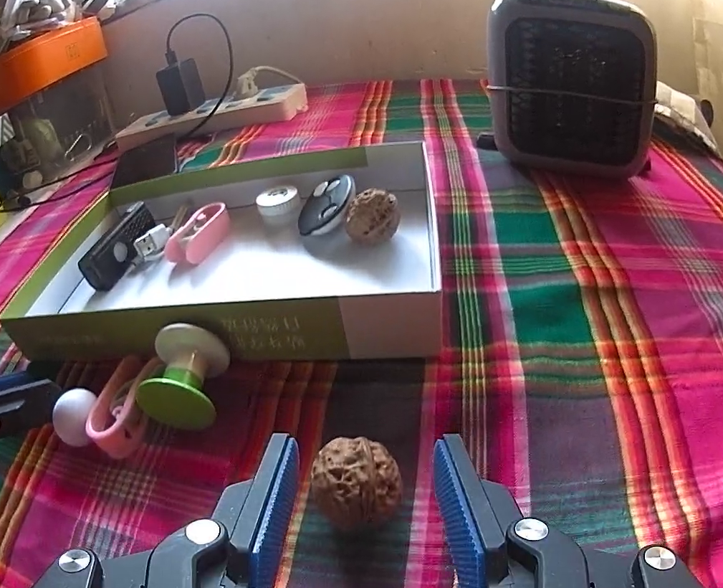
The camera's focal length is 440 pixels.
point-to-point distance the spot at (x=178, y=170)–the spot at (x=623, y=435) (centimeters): 40.9
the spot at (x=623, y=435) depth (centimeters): 13.7
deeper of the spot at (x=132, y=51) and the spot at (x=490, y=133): spot at (x=132, y=51)
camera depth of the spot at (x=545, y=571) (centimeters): 6.1
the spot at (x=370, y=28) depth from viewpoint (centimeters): 52.9
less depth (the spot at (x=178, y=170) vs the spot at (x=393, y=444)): spot at (x=393, y=444)
